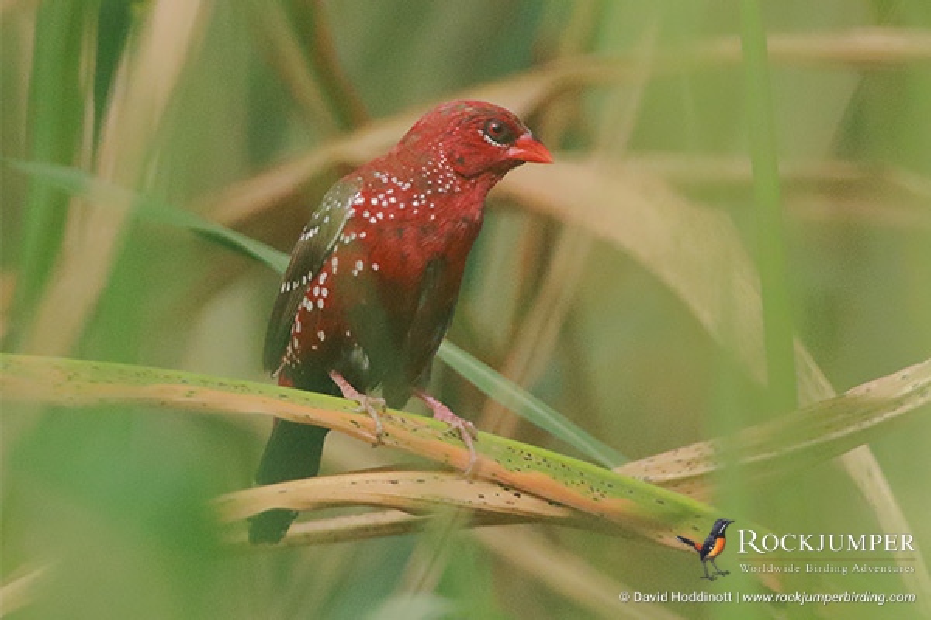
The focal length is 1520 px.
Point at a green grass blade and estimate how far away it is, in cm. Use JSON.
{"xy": [278, 264], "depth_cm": 31.6}
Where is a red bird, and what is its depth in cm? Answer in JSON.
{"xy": [384, 278], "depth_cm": 31.2}
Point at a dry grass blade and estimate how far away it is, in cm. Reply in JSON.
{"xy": [394, 495], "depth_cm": 29.4}
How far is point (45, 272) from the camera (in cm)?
27.7
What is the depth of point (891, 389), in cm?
30.2
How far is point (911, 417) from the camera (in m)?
0.302
